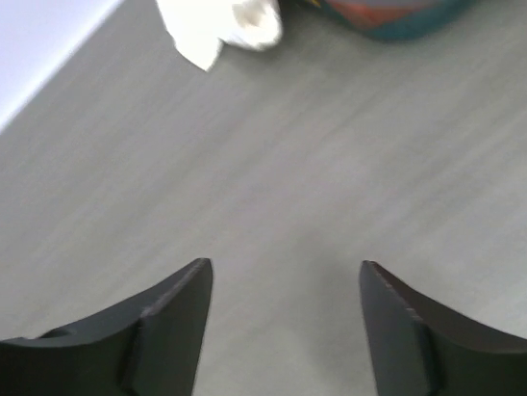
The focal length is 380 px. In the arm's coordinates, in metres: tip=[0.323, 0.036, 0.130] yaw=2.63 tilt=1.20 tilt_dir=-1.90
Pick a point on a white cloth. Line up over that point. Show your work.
White cloth: pixel (200, 22)
Going straight down, the gripper lands at: (363, 299)
Offset right in the picture ≈ -0.109 m
Offset up in the picture ≈ 0.223 m
Picture right, in the arm's axes = (cos(yaw), sin(yaw)) = (cos(2.63), sin(2.63)) = (-0.872, 0.490)
Picture up, in the arm's axes = (-sin(yaw), cos(yaw)) = (-0.490, -0.872)
Move = offset right * picture right + offset up * picture up = -0.109 * (-0.872, 0.490) + 0.223 * (-0.490, -0.872) = (-0.014, -0.248) m
Target = tip + move = (0.323, 0.036) + (-0.014, -0.248) = (0.309, -0.212) m
Length of the move = sqrt((-0.014)^2 + (-0.248)^2) = 0.248 m
Lined up before moving (within 0.02 m)? 0.248 >= 0.02, so no
